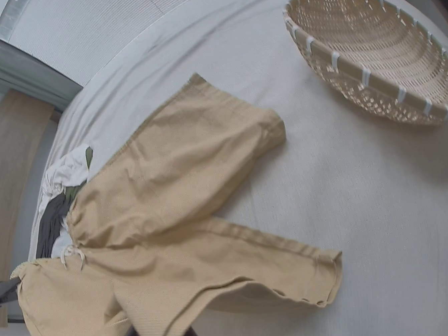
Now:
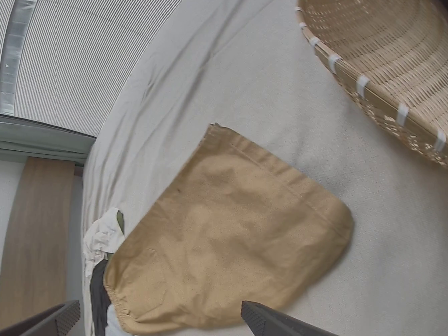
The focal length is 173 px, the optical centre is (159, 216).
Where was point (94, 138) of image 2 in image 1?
[81, 87]
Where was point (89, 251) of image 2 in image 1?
[49, 184]
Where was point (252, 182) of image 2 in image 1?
[217, 114]
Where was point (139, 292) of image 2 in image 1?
[91, 215]
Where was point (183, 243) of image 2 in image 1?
[144, 166]
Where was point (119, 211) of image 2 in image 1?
[89, 148]
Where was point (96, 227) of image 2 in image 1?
[62, 161]
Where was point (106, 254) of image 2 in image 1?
[65, 188]
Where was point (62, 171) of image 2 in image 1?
[40, 111]
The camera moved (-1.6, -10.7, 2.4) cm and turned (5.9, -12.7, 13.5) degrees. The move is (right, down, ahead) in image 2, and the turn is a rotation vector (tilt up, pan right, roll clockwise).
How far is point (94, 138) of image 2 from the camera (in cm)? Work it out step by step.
Same point in image 1: (81, 87)
Lens distortion: too large to triangulate
Estimated depth: about 119.5 cm
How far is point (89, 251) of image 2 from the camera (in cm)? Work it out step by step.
Same point in image 1: (49, 184)
Lens distortion: too large to triangulate
Estimated depth: about 64.2 cm
